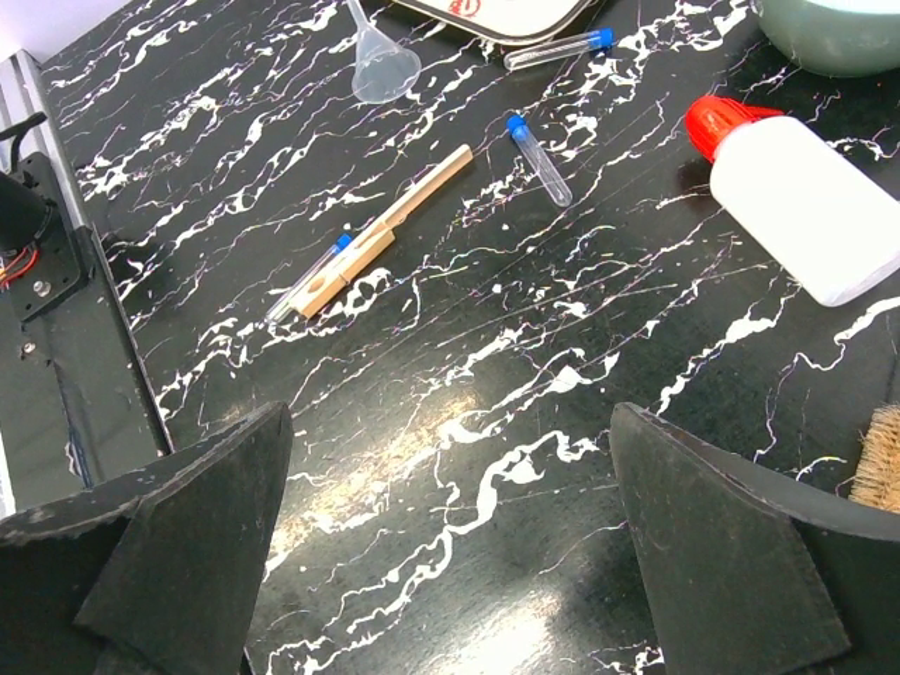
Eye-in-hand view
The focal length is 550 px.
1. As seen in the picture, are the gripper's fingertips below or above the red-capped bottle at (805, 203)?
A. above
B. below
B
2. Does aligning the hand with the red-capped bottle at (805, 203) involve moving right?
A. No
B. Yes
B
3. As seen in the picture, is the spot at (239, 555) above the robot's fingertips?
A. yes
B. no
B
